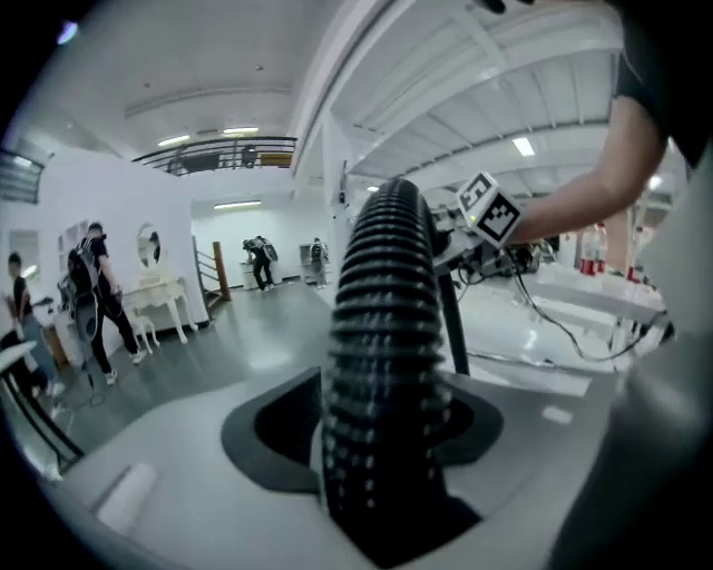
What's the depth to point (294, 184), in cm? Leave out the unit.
360.4

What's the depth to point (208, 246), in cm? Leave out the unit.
348.7

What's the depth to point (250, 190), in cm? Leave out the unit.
340.9

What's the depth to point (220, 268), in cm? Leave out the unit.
295.3

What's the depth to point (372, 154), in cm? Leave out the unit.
109.7

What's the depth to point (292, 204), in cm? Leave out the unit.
446.2

